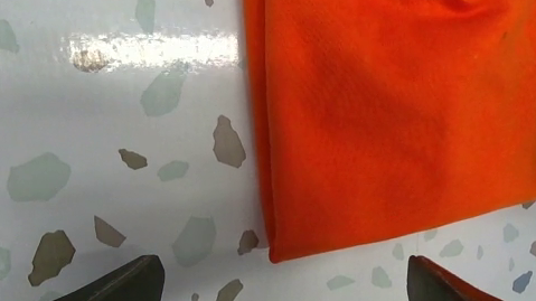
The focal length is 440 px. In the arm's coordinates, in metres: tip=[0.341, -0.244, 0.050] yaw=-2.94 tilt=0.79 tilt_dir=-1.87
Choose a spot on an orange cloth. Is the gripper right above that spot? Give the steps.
Orange cloth: pixel (415, 52)
Going straight down, the gripper lands at: (246, 237)
Error right in the picture: about 0.057 m
Error up in the picture: about 0.074 m
Picture right, in the arm's axes = (cos(yaw), sin(yaw)) = (cos(-2.94), sin(-2.94)) = (-0.980, -0.200)
Picture up, in the arm's axes = (-sin(yaw), cos(yaw)) = (0.200, -0.980)
Move = error right * picture right + error up * picture up = 0.057 * (-0.980, -0.200) + 0.074 * (0.200, -0.980) = (-0.041, -0.084) m
Goal = tip + move = (0.341, -0.244) + (-0.041, -0.084) = (0.300, -0.328) m
Distance to move = sqrt((-0.041)^2 + (-0.084)^2) = 0.093 m
Lined up (within 0.02 m)? 0.093 >= 0.02, so no
